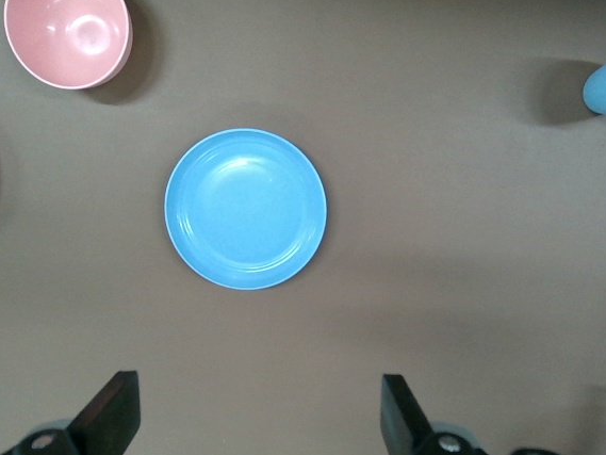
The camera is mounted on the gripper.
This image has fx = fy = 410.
- distance camera the spot at pixel <541, 443>
- 23.0 inches.
- distance camera the spot at pixel <244, 277>
- 20.9 inches.
- distance camera the spot at pixel <523, 97>
- 20.0 inches.
